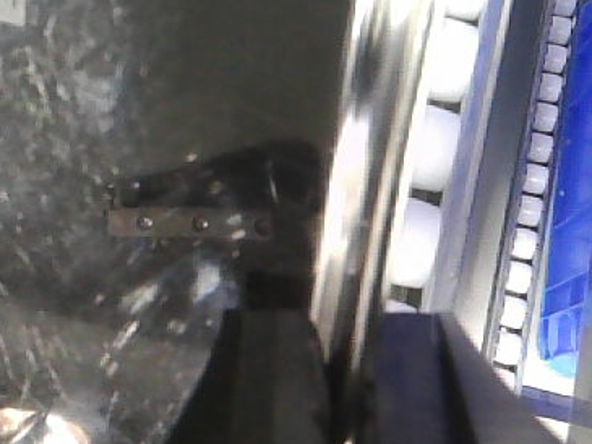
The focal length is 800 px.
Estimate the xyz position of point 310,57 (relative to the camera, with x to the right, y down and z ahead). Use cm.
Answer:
(0.3, -3.1, 14.8)

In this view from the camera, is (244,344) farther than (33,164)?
No

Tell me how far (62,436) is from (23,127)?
75mm

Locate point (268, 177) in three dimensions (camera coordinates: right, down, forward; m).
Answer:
(-0.006, -0.009, 0.163)

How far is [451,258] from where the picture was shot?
310 millimetres

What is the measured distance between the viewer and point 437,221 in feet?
0.996

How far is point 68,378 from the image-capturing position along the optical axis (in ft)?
0.642

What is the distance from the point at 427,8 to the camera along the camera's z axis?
12.7 centimetres

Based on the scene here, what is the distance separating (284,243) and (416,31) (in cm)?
5.3

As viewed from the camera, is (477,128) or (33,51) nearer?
(33,51)

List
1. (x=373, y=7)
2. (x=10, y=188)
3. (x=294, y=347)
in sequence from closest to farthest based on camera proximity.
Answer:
(x=294, y=347) → (x=373, y=7) → (x=10, y=188)

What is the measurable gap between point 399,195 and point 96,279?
0.089 metres

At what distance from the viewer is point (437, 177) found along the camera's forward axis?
30.8 centimetres

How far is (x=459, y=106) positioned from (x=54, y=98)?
180 mm

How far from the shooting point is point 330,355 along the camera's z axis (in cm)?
11.4

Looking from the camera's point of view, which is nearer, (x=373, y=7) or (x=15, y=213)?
(x=373, y=7)

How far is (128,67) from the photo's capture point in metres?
0.166

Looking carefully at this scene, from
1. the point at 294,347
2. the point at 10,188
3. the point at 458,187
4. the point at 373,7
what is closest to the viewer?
the point at 294,347

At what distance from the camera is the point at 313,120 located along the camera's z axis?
0.152 meters

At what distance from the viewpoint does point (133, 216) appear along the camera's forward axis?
17.9cm

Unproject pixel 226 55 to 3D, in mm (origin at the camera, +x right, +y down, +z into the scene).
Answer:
(-14, -33, 158)

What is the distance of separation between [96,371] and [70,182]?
0.150 feet

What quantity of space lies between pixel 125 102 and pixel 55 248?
40mm
